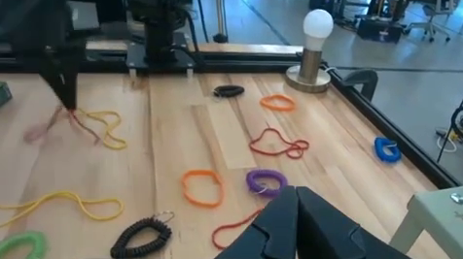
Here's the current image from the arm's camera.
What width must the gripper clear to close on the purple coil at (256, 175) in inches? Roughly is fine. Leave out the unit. 2
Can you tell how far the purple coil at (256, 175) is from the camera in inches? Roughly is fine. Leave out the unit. 16
